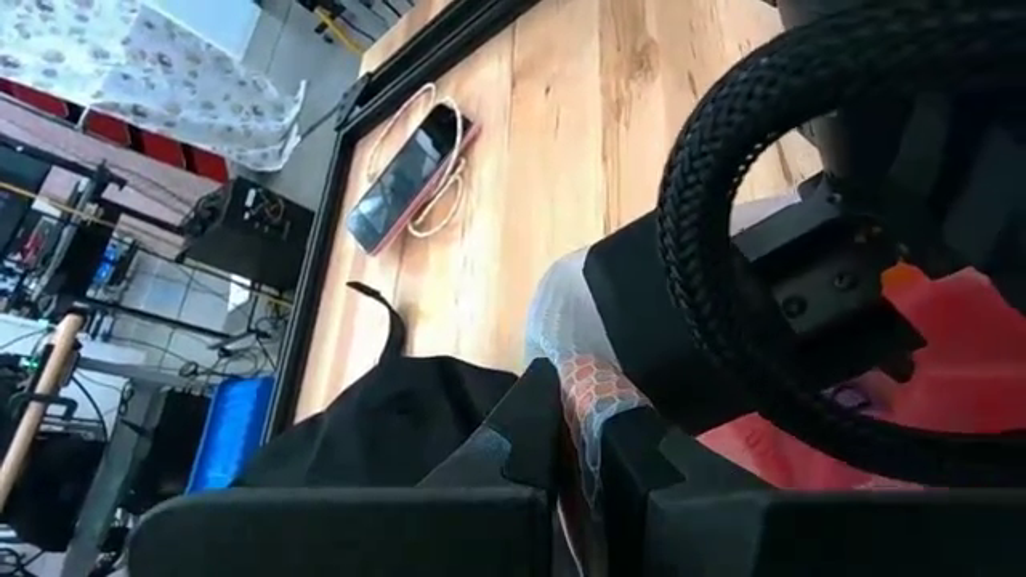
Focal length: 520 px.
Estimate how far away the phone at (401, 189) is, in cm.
47.3
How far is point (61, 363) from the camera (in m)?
1.788
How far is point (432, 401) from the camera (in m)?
0.277
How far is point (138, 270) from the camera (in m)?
2.887
